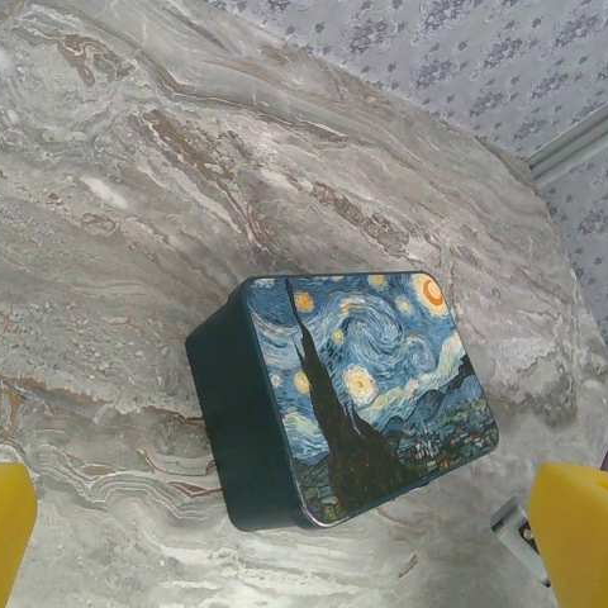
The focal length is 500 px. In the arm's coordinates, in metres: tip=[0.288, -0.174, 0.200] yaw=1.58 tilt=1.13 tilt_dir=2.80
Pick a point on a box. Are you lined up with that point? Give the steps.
Box: at (369, 380)
Going straight down, the gripper lands at: (33, 559)
Error right in the image ≈ 0.138 m
Error up in the image ≈ 0.092 m
Image right, in the arm's axes = (cos(yaw), sin(yaw)) = (cos(1.58), sin(1.58)) = (-0.009, 1.000)
Image up, in the arm's axes = (-sin(yaw), cos(yaw)) = (-1.000, -0.009)
Move = error right · image right + error up · image up = 0.138 · (-0.009, 1.000) + 0.092 · (-1.000, -0.009) = (-0.093, 0.137) m
New position = tip + move = (0.288, -0.174) + (-0.093, 0.137) = (0.195, -0.037) m
Length of the move = √((-0.093)² + 0.137²) = 0.166 m
Lined up (within 0.02 m)? 0.166 ≥ 0.02, so no
